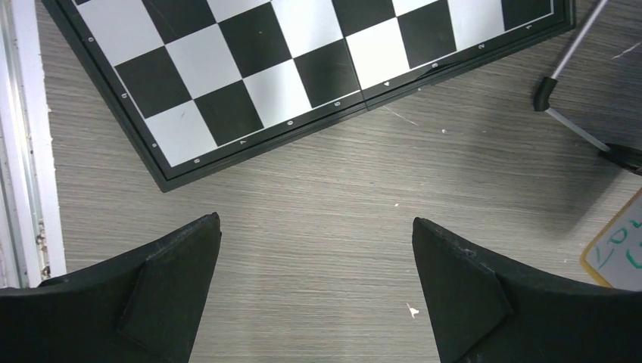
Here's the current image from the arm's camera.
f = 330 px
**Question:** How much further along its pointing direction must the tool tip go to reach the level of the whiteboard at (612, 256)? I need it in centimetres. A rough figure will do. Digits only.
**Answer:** 5

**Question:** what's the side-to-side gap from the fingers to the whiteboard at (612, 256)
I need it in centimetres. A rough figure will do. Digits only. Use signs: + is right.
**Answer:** +25

